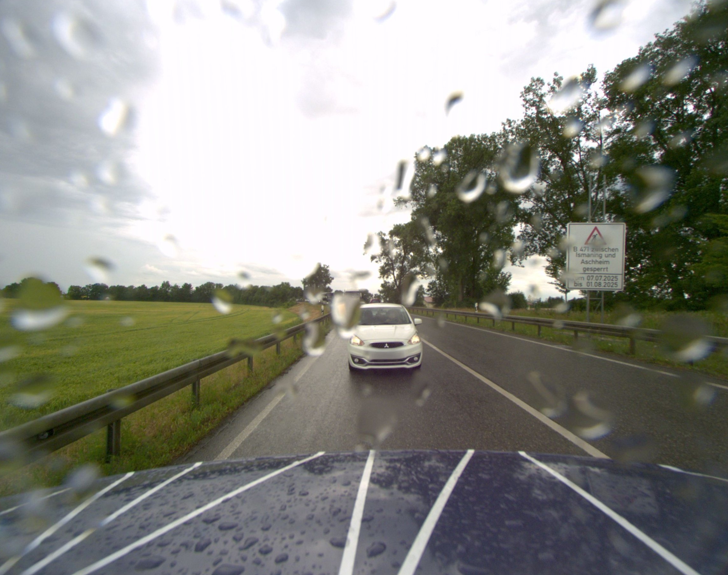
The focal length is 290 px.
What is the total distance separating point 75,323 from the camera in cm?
3301

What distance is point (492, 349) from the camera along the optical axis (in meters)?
9.13

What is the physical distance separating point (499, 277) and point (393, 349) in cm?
2878

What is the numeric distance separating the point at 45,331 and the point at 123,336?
8339 millimetres

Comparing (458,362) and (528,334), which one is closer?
(458,362)

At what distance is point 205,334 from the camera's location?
77.5 feet

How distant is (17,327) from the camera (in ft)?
89.5

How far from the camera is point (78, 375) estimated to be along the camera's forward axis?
1058 cm

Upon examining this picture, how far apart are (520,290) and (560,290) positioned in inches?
2318

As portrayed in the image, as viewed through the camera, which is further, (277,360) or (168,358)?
(168,358)

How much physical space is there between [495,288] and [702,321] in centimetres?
1896

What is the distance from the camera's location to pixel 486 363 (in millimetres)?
7229

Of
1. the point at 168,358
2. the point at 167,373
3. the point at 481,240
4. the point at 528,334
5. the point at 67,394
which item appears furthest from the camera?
the point at 481,240

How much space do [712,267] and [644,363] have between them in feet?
35.9

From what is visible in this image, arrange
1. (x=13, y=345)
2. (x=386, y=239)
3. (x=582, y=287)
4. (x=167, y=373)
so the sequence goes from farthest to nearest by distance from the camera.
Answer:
(x=386, y=239)
(x=13, y=345)
(x=582, y=287)
(x=167, y=373)

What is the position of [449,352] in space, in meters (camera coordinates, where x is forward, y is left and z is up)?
(8.89, -2.70, -2.04)

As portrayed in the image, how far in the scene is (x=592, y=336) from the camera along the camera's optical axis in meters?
8.46

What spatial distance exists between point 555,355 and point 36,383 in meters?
15.8

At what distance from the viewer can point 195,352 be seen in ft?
46.3

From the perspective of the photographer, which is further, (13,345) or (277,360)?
(13,345)

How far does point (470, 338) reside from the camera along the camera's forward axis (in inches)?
461

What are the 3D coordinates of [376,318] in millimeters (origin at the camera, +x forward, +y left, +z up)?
(9102, -423, -991)

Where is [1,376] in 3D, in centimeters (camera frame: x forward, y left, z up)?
(1001, 1213, -302)
